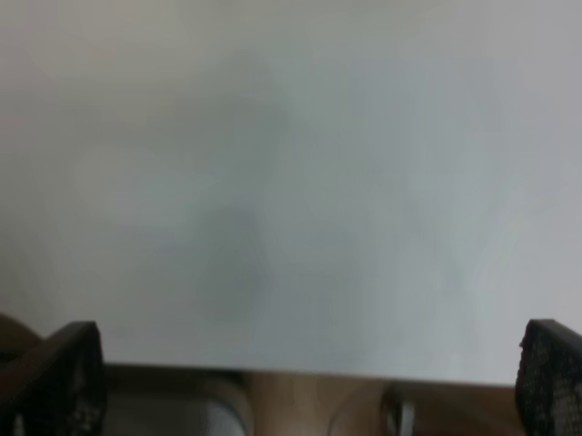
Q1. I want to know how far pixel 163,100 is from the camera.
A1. 31.8 cm.

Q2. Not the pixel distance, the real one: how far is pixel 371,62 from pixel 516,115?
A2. 8.8 cm.

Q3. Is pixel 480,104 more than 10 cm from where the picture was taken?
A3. Yep.

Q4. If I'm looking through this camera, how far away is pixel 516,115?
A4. 31.3 cm.

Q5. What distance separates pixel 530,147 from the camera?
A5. 31.2 cm.

